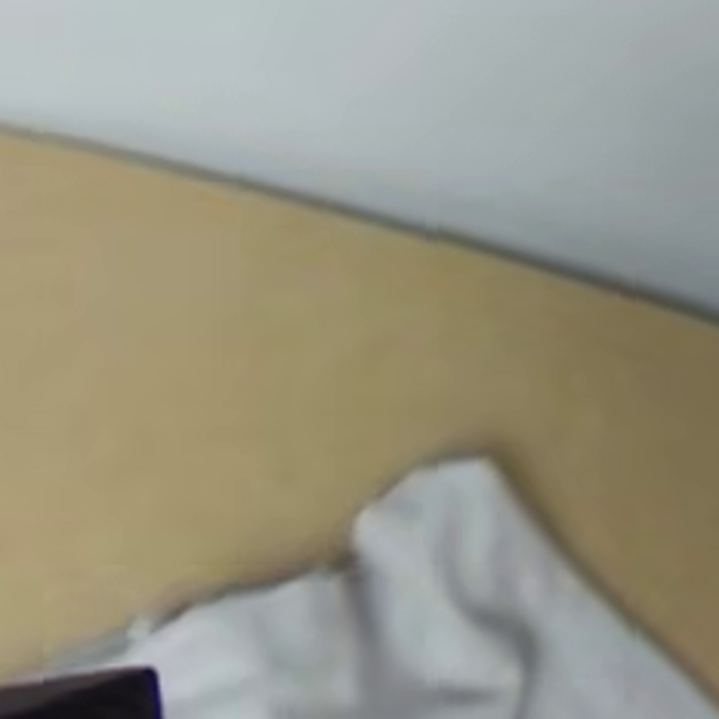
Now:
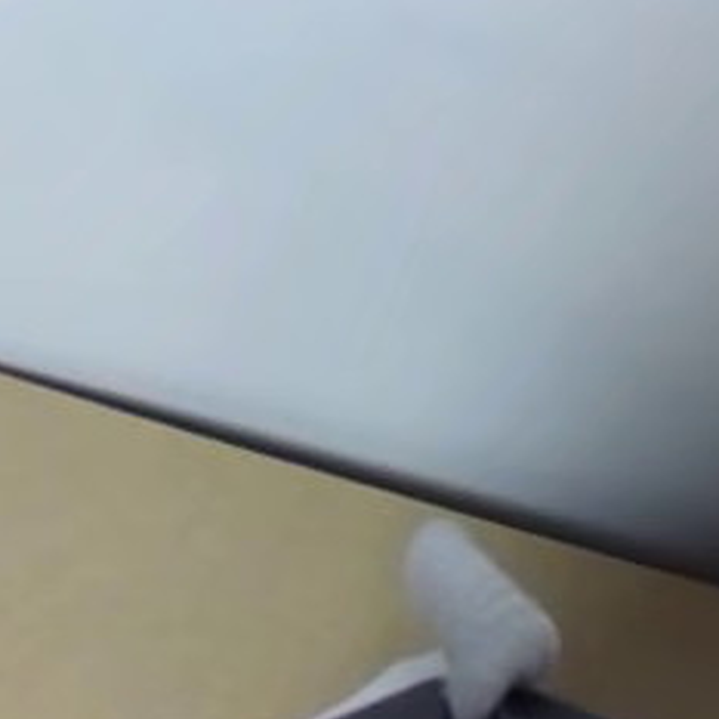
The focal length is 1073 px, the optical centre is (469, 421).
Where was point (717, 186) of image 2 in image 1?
out of view
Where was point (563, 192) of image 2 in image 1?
out of view
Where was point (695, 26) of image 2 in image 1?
out of view
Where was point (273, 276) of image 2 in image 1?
out of view
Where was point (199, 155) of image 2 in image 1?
out of view
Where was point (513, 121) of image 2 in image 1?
out of view
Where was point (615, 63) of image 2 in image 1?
out of view
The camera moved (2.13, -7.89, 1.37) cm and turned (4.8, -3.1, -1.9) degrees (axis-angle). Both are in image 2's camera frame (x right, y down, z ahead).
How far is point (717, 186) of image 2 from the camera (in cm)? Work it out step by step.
Same point in image 1: out of view, so can't triangulate
Estimated depth: about 32.9 cm
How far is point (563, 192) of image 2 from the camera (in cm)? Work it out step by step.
Same point in image 1: out of view, so can't triangulate
Estimated depth: about 33.9 cm
